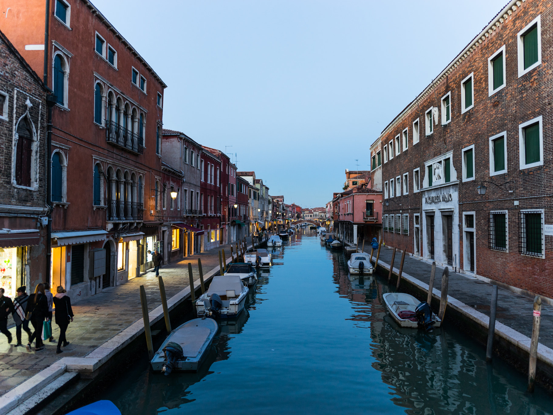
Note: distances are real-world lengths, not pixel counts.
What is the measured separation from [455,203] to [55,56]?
61.4 ft

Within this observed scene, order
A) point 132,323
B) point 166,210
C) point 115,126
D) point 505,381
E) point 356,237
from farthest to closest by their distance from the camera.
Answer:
point 356,237 → point 166,210 → point 115,126 → point 132,323 → point 505,381

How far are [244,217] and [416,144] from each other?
31072 millimetres

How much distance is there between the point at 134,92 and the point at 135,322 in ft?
41.8

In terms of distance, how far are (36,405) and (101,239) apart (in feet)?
30.2

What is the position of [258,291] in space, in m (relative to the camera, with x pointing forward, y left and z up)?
(20.95, 1.02, -4.69)

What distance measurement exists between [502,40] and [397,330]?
12.3 meters

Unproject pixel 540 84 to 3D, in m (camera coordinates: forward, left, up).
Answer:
(12.29, -8.89, 4.15)

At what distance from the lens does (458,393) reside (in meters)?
8.03

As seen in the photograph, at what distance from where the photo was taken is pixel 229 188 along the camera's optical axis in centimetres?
4393

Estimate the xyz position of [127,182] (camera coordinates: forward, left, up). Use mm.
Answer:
(18283, 7170, 1217)

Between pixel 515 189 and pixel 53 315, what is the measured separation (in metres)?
16.5

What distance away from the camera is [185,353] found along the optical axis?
952 centimetres

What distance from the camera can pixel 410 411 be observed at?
736cm

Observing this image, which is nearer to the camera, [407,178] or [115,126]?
[115,126]

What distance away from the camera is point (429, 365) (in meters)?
9.65

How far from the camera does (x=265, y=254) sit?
101ft

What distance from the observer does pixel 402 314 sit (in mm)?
12953

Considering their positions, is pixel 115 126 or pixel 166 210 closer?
pixel 115 126

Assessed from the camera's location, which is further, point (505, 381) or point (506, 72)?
point (506, 72)

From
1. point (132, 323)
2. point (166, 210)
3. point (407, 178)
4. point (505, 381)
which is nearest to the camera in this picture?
point (505, 381)

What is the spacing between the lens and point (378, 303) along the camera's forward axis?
1729 centimetres

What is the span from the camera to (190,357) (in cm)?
932
